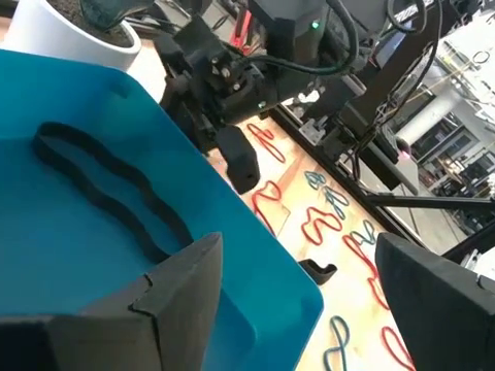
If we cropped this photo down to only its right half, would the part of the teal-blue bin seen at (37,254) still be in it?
No.
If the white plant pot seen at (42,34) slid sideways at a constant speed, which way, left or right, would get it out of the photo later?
Right.
